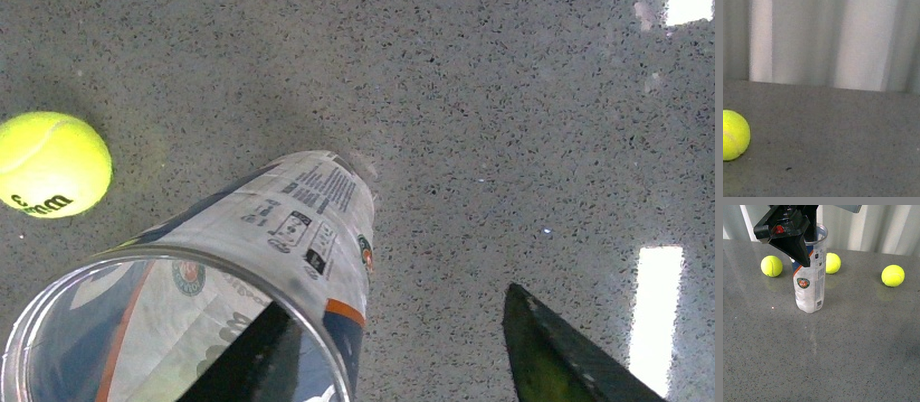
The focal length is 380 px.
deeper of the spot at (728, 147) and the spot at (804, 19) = spot at (804, 19)
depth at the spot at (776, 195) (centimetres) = 47
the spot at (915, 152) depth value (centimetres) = 58
